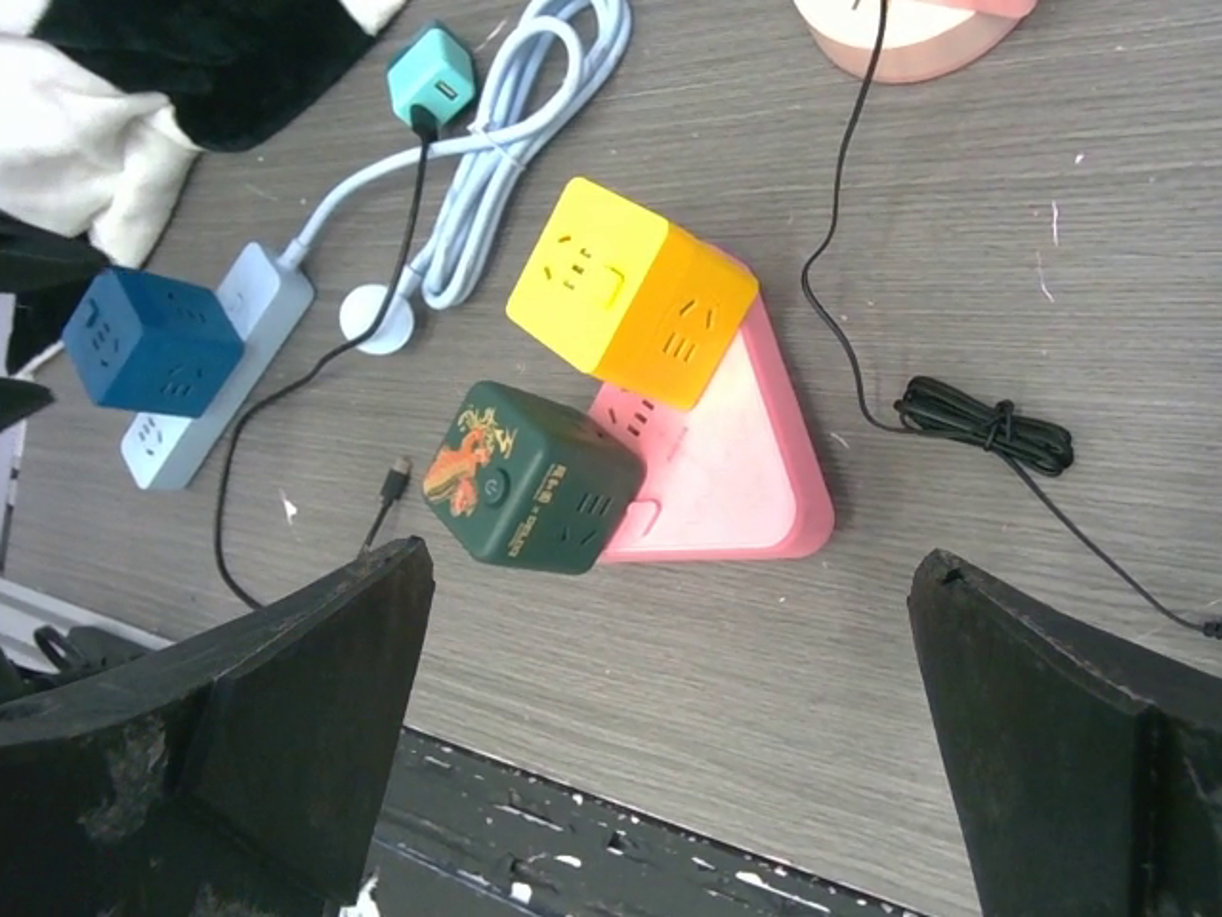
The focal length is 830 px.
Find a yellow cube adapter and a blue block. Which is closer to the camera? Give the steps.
Yellow cube adapter: pixel (634, 297), depth ~ 27.7 cm
Blue block: pixel (149, 335), depth ~ 43.0 cm
Depths: 27.7 < 43.0
Closer: yellow cube adapter
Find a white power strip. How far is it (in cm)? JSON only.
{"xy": [262, 295], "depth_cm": 47.3}
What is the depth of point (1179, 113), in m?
0.290
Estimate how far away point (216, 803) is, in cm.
8.3
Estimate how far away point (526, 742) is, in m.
0.400
